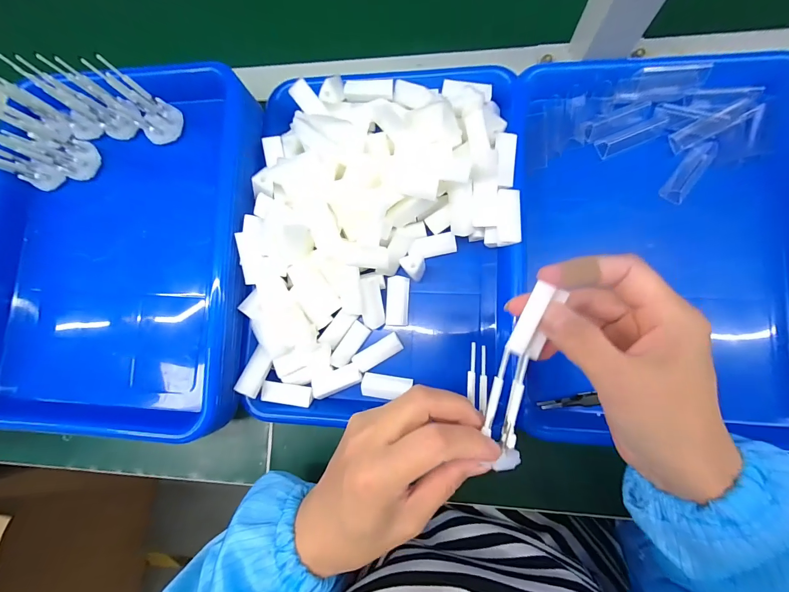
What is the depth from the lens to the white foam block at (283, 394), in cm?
31.9
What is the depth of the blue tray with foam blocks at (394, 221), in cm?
30.4
